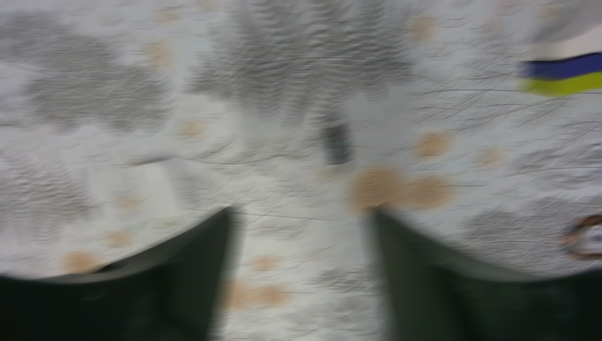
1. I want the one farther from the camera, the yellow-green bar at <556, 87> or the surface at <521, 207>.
The surface at <521, 207>
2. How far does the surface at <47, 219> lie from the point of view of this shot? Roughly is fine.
About 28 cm
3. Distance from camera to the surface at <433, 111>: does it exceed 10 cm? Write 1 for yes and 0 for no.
1
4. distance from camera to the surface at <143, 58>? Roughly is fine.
About 22 cm
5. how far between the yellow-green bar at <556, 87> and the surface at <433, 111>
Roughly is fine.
About 7 cm
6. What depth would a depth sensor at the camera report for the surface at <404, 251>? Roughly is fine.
About 9 cm
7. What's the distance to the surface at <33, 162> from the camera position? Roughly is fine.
About 26 cm
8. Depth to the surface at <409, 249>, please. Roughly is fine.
About 9 cm
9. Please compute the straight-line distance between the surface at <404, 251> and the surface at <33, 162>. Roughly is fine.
About 32 cm
